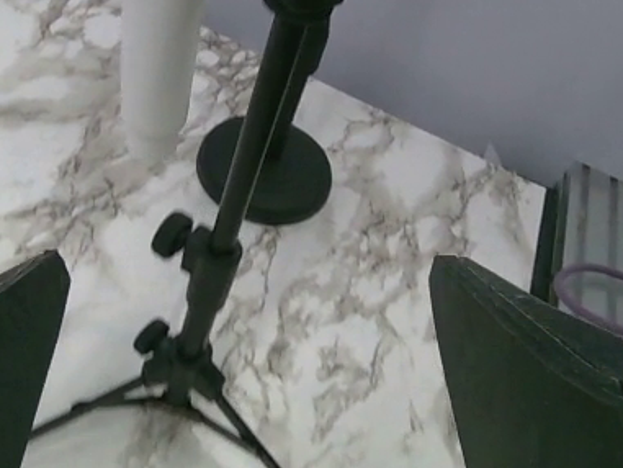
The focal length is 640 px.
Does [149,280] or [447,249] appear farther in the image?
[447,249]

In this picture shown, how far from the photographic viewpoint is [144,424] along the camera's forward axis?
14.42 inches

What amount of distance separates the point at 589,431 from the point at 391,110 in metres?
0.600

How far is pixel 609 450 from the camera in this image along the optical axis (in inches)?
2.94

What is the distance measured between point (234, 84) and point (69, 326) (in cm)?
28.2

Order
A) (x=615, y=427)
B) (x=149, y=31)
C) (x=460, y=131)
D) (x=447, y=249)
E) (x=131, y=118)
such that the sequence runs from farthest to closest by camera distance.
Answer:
(x=460, y=131) > (x=447, y=249) > (x=131, y=118) > (x=149, y=31) > (x=615, y=427)

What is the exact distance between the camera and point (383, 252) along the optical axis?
0.502 metres

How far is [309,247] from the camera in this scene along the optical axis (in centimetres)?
48.4

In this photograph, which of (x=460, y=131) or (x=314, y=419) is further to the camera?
(x=460, y=131)

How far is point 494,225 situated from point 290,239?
19.0 cm

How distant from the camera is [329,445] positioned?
39.2 cm

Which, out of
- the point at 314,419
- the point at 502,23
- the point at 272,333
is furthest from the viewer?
the point at 502,23

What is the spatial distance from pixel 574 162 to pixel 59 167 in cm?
47.8

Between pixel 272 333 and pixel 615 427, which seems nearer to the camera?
pixel 615 427

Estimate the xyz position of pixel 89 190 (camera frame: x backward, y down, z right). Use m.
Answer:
(-0.456, -0.031, -0.161)

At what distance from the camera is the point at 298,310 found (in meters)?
0.446

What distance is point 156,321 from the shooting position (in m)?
0.339

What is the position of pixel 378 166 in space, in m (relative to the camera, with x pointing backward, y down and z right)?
(-0.564, -0.060, 0.058)

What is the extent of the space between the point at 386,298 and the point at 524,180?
0.222m

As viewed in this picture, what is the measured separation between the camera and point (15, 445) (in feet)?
0.394

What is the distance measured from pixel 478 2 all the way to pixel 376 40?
0.332 ft

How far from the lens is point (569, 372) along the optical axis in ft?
0.278

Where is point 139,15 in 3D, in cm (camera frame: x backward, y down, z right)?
(-23.9, -8.4, -6.6)
